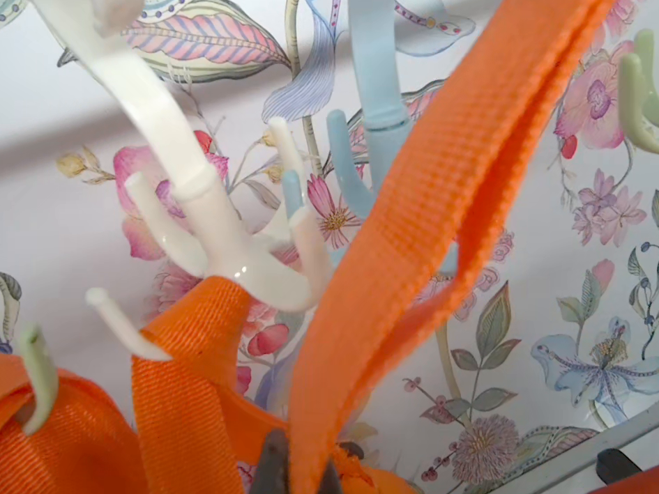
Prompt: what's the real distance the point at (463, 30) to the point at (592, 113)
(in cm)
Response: 16.9 cm.

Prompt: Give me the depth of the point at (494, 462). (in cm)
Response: 58.9 cm.

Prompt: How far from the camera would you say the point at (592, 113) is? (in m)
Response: 0.457 m.

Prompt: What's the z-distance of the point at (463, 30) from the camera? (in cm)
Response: 37.7 cm.

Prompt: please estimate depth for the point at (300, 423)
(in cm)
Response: 8.5 cm.

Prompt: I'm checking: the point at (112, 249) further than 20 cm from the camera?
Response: Yep.

